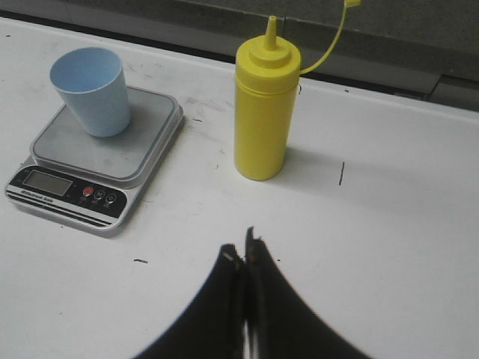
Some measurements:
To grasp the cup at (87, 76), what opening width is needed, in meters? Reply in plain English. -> The cup at (87, 76) has a width of 0.065 m.
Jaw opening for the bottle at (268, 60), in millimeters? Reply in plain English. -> Edge to edge, the bottle at (268, 60) spans 58 mm.
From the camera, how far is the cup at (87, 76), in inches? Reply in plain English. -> The distance from the camera to the cup at (87, 76) is 16.7 in.
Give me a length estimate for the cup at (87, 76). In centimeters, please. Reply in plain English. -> Taking its longest dimension, the cup at (87, 76) measures about 9.8 cm.
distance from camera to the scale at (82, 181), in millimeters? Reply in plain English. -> Looking through the camera, the scale at (82, 181) is about 428 mm away.
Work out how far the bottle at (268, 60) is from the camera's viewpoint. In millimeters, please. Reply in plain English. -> The bottle at (268, 60) has a depth from the camera of 324 mm.
